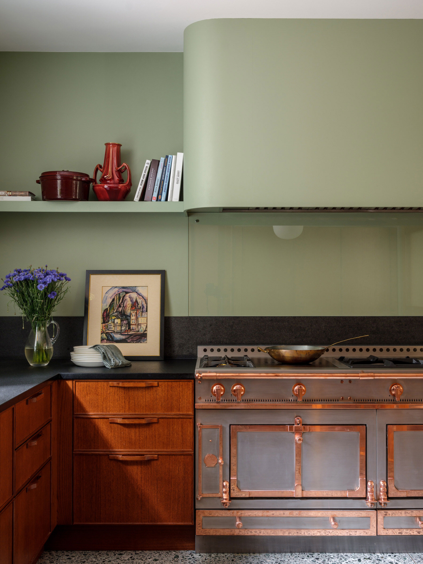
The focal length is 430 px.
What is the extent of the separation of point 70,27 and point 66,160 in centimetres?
73

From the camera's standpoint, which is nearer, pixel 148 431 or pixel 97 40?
pixel 148 431

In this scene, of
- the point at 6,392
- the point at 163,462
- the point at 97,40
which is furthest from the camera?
the point at 97,40

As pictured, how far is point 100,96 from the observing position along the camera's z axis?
272cm

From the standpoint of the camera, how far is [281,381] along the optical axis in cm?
213

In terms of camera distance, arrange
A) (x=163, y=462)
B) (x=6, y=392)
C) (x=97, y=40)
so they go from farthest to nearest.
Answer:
(x=97, y=40), (x=163, y=462), (x=6, y=392)

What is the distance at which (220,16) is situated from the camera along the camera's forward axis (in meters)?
2.36

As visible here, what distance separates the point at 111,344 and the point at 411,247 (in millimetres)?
1905

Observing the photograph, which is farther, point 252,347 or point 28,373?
point 252,347

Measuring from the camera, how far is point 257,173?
2275mm

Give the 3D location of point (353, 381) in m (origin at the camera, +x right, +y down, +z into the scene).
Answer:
(0.69, 0.49, 2.13)

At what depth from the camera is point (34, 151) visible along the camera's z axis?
271cm

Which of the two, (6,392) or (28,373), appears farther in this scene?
(28,373)

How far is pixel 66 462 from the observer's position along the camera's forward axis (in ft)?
7.04

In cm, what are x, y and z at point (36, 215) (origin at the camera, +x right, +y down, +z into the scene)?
(-110, -42, 272)

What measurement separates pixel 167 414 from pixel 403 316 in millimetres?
1571

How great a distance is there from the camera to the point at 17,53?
271 cm

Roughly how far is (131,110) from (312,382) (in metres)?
1.95

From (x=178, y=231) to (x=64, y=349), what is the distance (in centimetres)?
102

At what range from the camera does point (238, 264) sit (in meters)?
2.69

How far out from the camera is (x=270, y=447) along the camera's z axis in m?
2.13

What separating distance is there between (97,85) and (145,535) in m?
2.59

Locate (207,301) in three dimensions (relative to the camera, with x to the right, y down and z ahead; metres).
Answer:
(-0.02, 0.12, 2.70)
